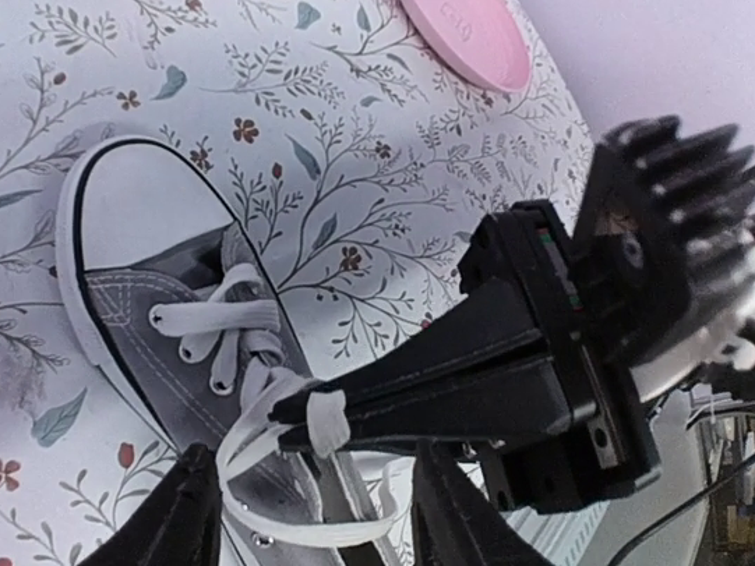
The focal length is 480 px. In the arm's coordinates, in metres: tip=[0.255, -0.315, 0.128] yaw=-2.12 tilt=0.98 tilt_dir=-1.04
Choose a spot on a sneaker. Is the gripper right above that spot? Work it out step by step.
Sneaker: at (169, 294)
Where the gripper would land: (187, 437)
Gap right in the image ≈ -0.012 m
Gap up in the image ≈ 0.052 m
Image right, in the arm's axes = (cos(yaw), sin(yaw)) = (cos(-2.12), sin(-2.12)) = (-0.522, -0.853)
Image up, in the arm's axes = (-sin(yaw), cos(yaw)) = (0.853, -0.522)
Move = gap right × image right + gap up × image up = -0.012 × (-0.522, -0.853) + 0.052 × (0.853, -0.522) = (0.051, -0.017) m
New position = tip + move = (0.255, -0.315) + (0.051, -0.017) = (0.306, -0.332) m
Distance to move = √(0.051² + (-0.017)²) = 0.054 m
Lined up (within 0.02 m)? 0.054 ≥ 0.02, so no
